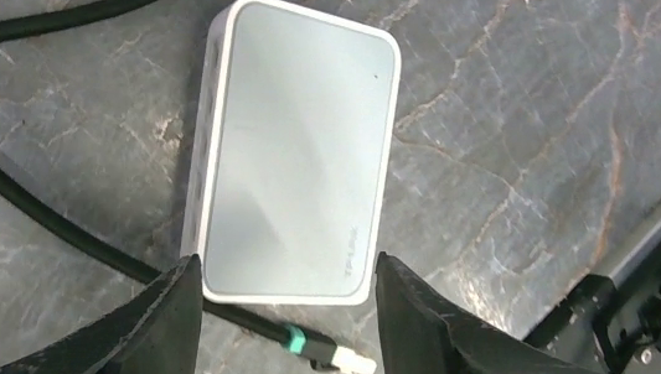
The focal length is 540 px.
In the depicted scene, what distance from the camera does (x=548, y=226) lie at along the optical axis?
288mm

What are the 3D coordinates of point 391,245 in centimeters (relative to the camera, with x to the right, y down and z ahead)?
(2.6, 2.6, 23.9)

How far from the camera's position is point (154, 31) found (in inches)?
7.21

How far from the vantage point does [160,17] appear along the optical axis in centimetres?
18.4

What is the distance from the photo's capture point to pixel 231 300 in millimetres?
184

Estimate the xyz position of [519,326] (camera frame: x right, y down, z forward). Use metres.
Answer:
(0.098, 0.073, 0.284)

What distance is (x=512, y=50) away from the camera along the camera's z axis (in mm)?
265

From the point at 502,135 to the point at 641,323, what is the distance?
152 mm

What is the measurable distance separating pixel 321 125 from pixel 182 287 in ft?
0.30

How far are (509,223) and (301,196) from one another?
129 mm

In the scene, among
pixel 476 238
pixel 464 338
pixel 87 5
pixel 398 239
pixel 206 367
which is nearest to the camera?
pixel 464 338

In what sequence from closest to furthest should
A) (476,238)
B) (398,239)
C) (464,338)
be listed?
(464,338), (398,239), (476,238)

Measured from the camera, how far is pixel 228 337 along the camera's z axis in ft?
0.67

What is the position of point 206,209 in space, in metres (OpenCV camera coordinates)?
(-0.041, 0.008, 0.175)

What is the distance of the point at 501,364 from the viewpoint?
78 millimetres

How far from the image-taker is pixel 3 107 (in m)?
0.16

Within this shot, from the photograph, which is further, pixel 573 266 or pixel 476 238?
pixel 573 266

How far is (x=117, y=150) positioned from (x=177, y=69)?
0.04 m

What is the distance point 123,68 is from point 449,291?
0.17 meters

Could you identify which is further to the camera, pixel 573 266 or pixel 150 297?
pixel 573 266

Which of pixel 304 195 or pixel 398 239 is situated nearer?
pixel 304 195

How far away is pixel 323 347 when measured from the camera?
21.7cm

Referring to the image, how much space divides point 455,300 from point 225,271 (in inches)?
5.03
